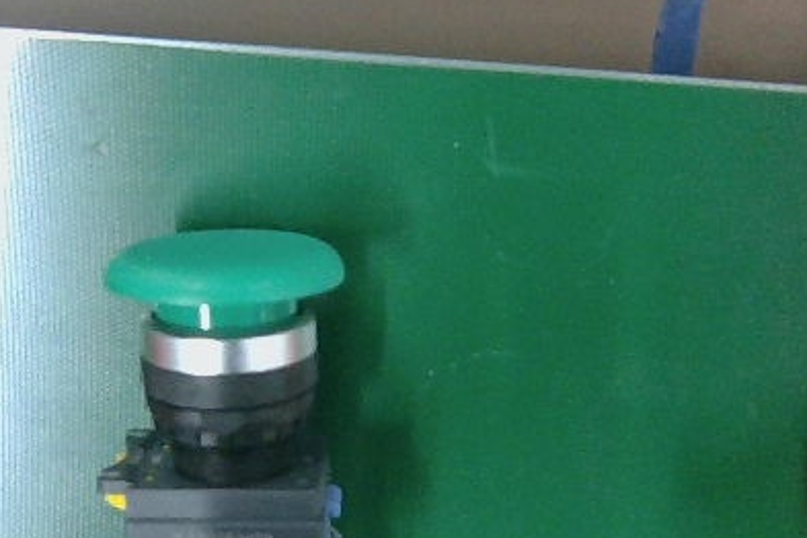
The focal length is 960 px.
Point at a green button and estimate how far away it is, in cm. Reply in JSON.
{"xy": [204, 280], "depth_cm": 14.7}
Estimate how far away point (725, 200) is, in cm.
16.8
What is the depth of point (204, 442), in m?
0.15
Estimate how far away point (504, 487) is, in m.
0.18
